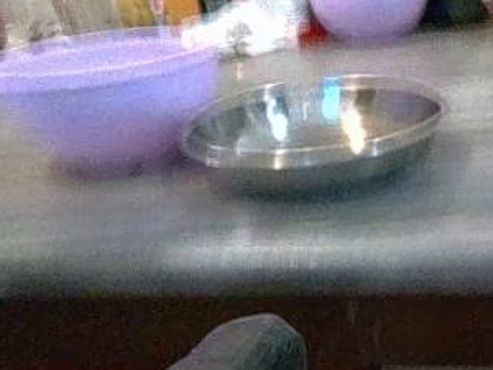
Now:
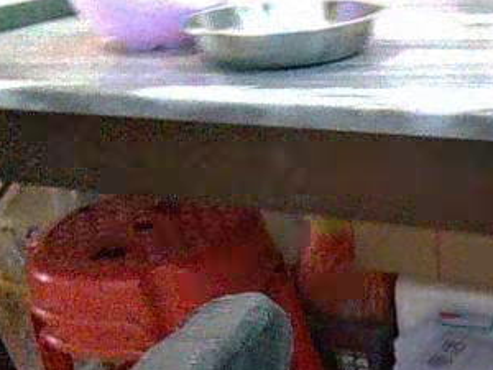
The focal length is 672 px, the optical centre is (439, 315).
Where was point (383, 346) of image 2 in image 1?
out of view
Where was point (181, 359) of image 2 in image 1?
on the gripper
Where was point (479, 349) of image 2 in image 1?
out of view
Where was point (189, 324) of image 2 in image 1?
on the gripper
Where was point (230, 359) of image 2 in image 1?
on the gripper
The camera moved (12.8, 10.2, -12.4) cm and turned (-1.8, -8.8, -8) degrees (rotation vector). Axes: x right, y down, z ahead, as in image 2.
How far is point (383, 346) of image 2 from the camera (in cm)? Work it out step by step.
Match in image 1: out of view, so can't triangulate
Depth ≈ 118.9 cm
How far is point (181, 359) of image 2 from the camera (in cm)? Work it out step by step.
Match in image 1: it moves with the camera, so can't triangulate
Depth ≈ 7.7 cm
